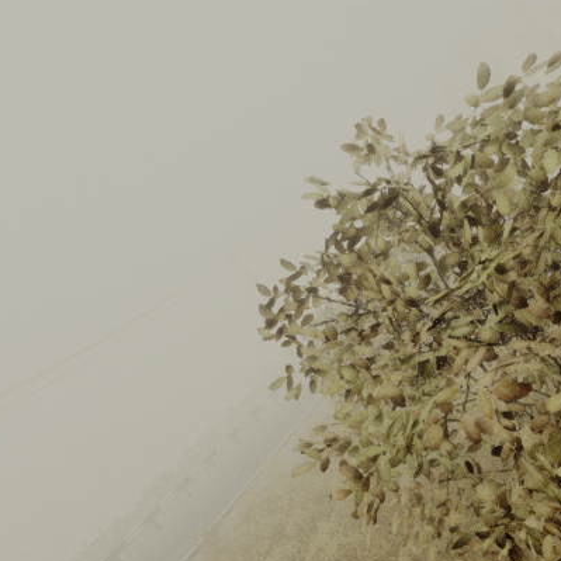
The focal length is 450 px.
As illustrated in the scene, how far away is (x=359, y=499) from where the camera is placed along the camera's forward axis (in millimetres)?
2379

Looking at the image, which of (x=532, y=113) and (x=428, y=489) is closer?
(x=532, y=113)

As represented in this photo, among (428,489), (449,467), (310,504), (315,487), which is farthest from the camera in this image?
(315,487)

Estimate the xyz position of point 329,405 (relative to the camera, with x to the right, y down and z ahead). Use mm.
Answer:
(1026, 2583, 8978)

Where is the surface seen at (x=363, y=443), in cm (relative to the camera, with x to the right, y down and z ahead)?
(42, 82, 217)

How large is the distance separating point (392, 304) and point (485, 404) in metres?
1.50

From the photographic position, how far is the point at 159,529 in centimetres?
1946

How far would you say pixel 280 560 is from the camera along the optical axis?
6.99 m

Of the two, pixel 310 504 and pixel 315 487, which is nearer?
pixel 310 504

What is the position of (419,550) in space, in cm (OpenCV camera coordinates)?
(152, 294, 462)

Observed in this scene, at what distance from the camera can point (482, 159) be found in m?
2.53

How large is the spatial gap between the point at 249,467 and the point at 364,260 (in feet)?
48.7

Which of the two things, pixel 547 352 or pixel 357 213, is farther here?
pixel 357 213

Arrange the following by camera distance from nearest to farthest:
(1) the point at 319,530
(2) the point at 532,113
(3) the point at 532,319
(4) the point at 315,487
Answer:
1. (2) the point at 532,113
2. (3) the point at 532,319
3. (1) the point at 319,530
4. (4) the point at 315,487

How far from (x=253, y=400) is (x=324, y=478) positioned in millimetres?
26364

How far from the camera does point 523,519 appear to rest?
1.92 m

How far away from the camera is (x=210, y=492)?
17.4 m

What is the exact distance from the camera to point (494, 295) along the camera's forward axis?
246cm

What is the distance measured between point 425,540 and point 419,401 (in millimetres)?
1484

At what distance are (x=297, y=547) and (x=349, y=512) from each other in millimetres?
1618
